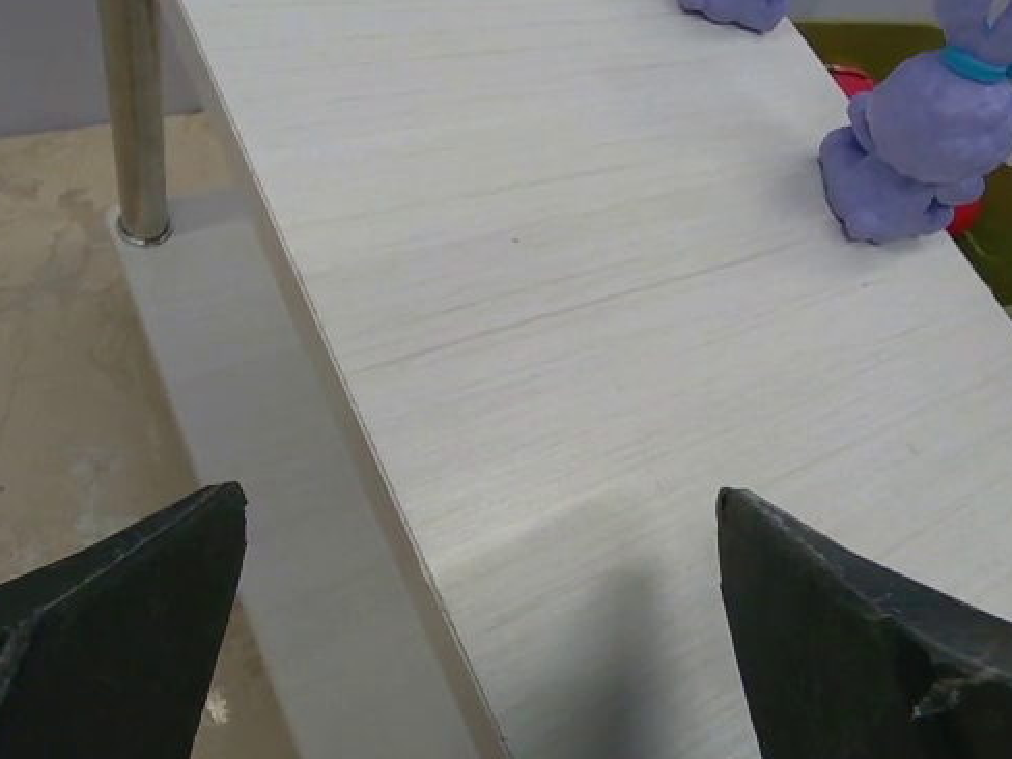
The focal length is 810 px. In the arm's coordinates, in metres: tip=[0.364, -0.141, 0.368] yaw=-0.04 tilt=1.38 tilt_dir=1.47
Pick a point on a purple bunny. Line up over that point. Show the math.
Purple bunny: at (938, 123)
Going straight down, the gripper lands at: (464, 517)
Error right in the image ≈ 0.104 m
Error up in the image ≈ 0.097 m
Image right, in the arm's axes = (cos(yaw), sin(yaw)) = (cos(-0.04), sin(-0.04)) = (0.999, -0.040)
Image up, in the arm's axes = (-sin(yaw), cos(yaw)) = (0.040, 0.999)
Move = error right × image right + error up × image up = 0.104 × (0.999, -0.040) + 0.097 × (0.040, 0.999) = (0.108, 0.093) m
Goal = tip + move = (0.364, -0.141) + (0.108, 0.093) = (0.472, -0.048) m
Distance to move = √(0.108² + 0.093²) = 0.143 m
Lined up to begin with (within 0.02 m)? 0.143 ≥ 0.02, so no
